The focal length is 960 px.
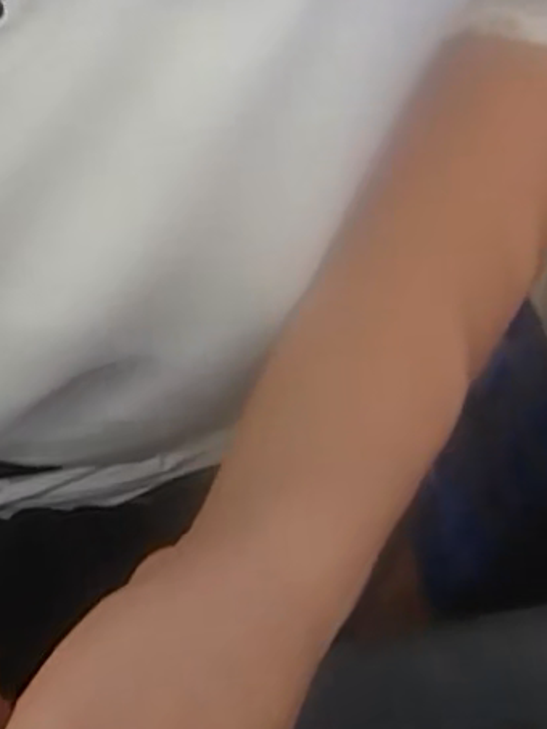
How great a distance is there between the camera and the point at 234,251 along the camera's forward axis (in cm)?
29.3

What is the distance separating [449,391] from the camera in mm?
281

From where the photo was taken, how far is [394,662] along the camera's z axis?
31.4 centimetres

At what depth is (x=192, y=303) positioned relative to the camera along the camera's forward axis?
314mm

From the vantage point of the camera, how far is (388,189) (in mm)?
299

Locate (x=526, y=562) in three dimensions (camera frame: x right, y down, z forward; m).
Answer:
(0.157, 0.123, 0.590)

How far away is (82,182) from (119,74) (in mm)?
36

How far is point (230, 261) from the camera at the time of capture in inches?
11.72

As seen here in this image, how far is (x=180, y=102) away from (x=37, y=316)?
98mm

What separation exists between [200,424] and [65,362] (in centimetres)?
8.3

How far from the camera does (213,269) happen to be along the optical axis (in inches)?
11.80

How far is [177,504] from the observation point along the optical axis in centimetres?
46.8

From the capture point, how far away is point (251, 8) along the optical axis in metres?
0.22

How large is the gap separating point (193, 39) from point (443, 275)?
0.11 m

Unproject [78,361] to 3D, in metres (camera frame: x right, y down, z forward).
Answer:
(-0.068, -0.001, 0.335)

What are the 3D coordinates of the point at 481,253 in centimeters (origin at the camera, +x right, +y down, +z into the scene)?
(6.6, -3.5, 30.7)

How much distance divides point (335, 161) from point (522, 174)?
0.09 meters

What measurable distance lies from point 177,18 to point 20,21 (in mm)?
35
